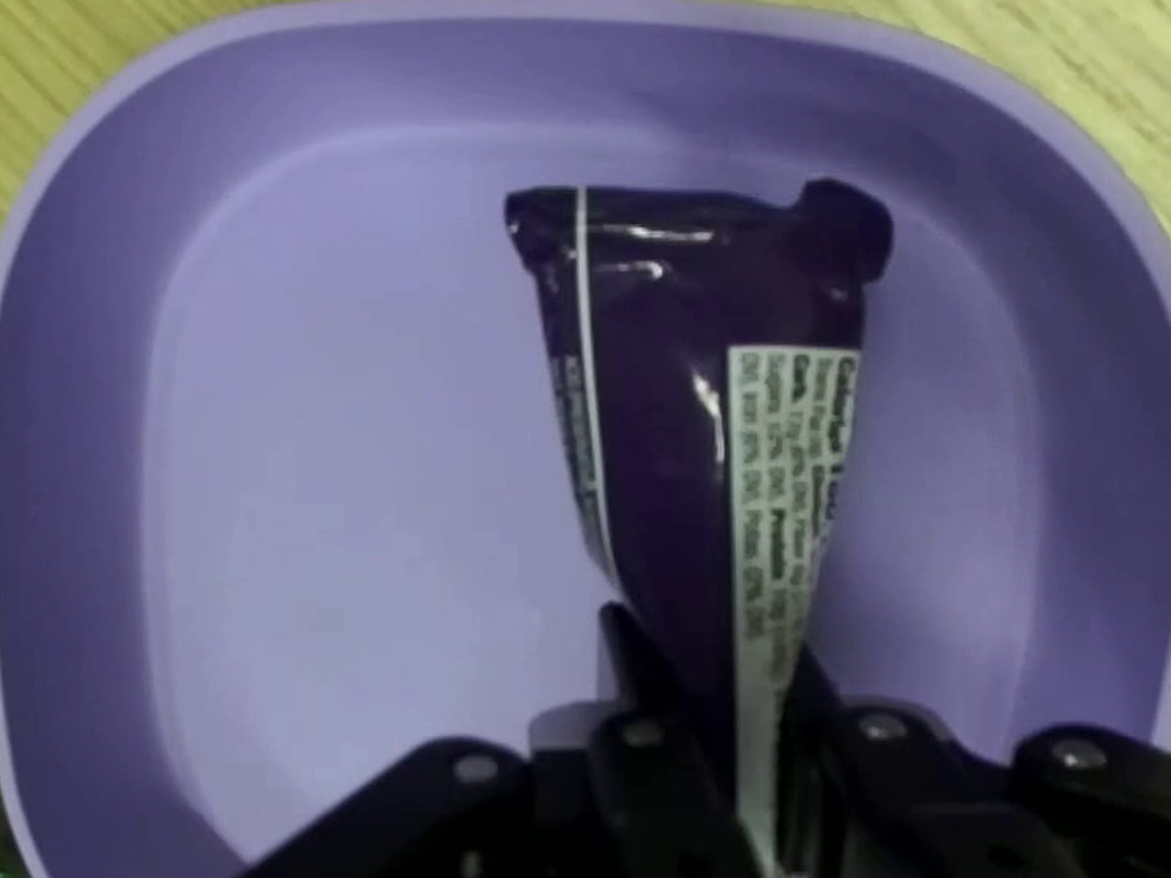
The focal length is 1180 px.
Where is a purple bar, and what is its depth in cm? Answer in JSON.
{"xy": [715, 471], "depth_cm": 13.7}
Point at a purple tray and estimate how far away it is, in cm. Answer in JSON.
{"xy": [342, 471], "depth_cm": 21.1}
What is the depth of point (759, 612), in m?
0.140
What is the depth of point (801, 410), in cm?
13.5
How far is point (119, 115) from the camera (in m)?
0.175
